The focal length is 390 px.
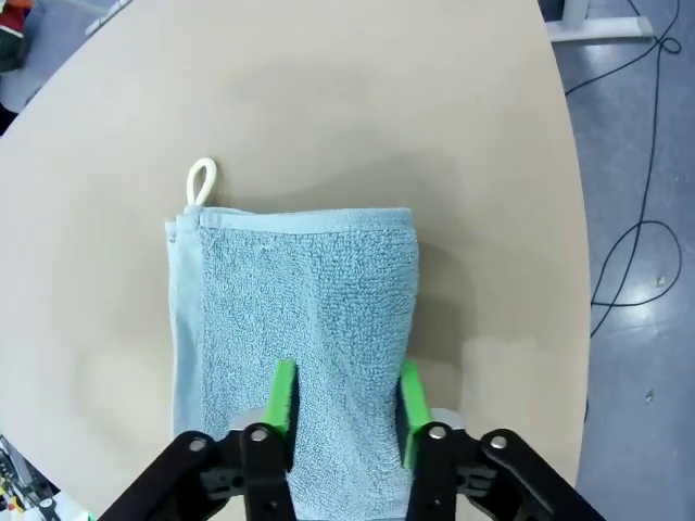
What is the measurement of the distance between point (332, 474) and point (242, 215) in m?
0.139

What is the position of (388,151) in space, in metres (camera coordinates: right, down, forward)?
(0.019, -0.057, 0.183)

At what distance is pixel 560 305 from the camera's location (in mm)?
160

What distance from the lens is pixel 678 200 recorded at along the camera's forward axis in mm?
779

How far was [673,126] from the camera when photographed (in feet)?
2.456

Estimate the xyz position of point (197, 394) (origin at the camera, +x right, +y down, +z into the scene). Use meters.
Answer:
(-0.097, 0.080, 0.230)

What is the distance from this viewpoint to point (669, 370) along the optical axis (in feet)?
2.734

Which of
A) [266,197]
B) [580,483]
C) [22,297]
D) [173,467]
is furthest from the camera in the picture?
[580,483]

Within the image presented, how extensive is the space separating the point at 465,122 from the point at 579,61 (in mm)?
1016

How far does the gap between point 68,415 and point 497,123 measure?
1.737 ft

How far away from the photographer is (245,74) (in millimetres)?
210

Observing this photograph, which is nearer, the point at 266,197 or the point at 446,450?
the point at 446,450

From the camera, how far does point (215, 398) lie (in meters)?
0.219

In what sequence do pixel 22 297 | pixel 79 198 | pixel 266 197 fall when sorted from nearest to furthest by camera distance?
pixel 266 197
pixel 79 198
pixel 22 297

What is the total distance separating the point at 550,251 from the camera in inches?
6.26

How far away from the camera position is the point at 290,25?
0.639ft

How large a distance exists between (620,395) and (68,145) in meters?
1.311

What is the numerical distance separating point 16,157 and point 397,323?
0.548 meters

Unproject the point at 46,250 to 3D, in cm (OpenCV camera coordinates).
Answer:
(-33.6, -2.1, 34.4)

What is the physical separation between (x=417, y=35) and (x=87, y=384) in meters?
0.423

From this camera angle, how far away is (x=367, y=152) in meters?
0.187

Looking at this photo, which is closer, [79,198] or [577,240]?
[577,240]

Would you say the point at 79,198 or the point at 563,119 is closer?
the point at 563,119
